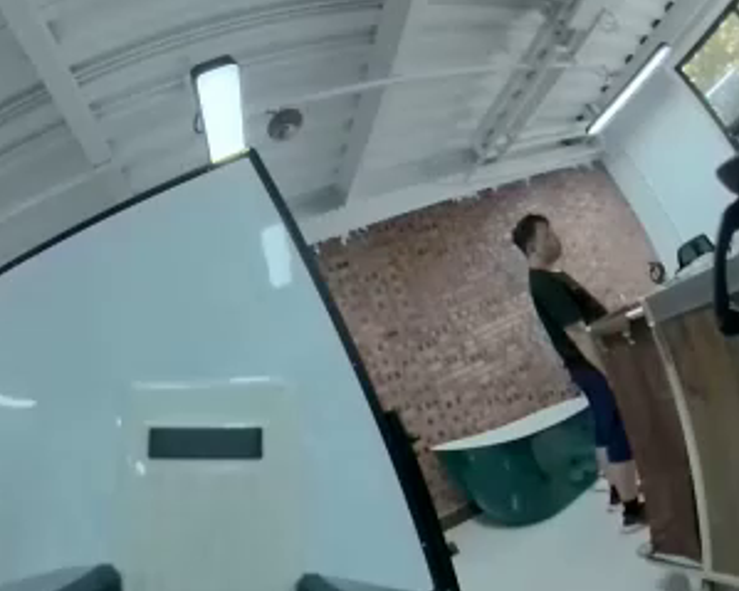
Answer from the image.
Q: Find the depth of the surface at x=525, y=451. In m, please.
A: 2.239 meters
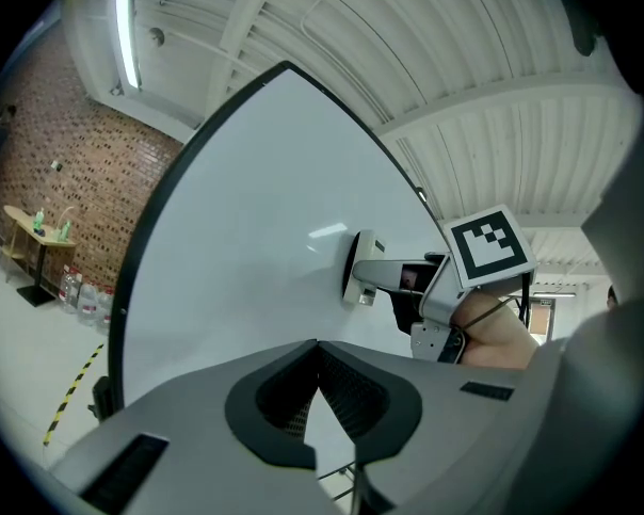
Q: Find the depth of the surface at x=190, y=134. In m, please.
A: 1.534 meters
